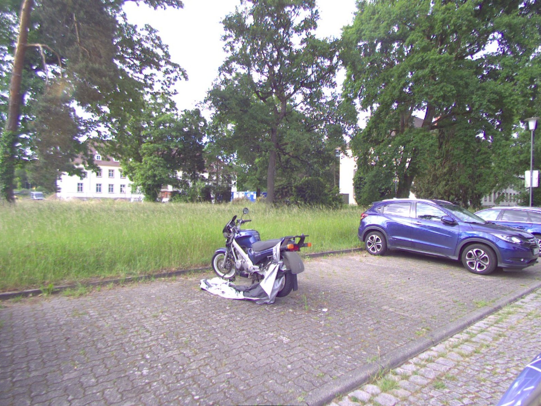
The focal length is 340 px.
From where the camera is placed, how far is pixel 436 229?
8142mm

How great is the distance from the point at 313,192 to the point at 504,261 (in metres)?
26.1

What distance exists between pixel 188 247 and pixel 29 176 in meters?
14.2

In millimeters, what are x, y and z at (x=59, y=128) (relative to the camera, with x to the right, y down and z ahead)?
(-11127, -3765, 17589)

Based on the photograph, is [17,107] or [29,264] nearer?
[29,264]

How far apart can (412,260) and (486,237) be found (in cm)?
186

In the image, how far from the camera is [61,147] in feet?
59.9

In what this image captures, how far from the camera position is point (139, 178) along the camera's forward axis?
47.1 m

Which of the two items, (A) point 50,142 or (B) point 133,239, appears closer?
(B) point 133,239

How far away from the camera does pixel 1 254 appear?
17.5 feet

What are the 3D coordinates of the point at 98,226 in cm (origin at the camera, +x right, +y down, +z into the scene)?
(-370, 48, 723)

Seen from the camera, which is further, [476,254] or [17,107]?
[17,107]

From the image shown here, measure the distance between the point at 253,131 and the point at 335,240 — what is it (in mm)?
16520

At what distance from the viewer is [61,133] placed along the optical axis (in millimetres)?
18175

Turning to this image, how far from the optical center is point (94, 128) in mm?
26303

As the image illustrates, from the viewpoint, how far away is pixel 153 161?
45586 millimetres

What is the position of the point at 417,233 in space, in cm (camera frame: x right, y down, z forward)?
(370, 75, 848)

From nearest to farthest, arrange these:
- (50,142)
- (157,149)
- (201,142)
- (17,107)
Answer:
(50,142)
(17,107)
(157,149)
(201,142)

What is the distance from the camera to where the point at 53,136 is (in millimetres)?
17811

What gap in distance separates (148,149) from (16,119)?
23.2 m

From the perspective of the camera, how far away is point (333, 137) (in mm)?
22075

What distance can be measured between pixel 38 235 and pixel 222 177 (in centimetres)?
4154

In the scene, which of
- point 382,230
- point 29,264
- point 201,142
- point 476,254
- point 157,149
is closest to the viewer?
point 29,264
